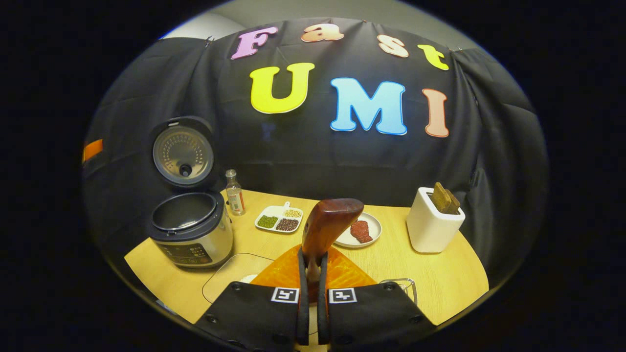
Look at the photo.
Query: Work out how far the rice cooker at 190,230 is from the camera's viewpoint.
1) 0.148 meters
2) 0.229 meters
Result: 2
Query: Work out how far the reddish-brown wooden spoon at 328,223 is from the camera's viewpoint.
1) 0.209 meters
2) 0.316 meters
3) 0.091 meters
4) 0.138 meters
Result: 3
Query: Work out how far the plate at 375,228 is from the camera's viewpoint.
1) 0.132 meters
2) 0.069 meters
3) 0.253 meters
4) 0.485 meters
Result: 4
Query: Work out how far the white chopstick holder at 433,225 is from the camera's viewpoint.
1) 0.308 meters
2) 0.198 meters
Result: 1
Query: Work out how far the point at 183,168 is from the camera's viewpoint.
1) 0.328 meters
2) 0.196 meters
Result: 1
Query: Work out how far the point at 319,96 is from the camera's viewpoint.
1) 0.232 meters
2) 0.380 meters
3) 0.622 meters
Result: 3
